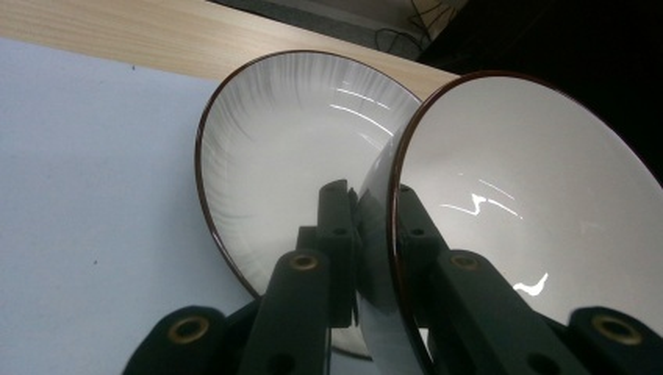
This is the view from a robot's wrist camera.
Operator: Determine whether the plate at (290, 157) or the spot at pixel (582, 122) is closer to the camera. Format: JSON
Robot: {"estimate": "spot at pixel (582, 122)"}
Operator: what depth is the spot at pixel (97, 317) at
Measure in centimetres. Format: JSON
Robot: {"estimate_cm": 12.8}
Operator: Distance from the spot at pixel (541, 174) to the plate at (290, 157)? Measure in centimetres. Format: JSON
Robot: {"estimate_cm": 12.9}
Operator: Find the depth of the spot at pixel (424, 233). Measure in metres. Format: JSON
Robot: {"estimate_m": 0.074}
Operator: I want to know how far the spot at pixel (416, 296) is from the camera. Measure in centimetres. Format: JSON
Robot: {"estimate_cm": 7.3}
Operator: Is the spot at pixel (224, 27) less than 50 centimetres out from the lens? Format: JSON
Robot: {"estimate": true}
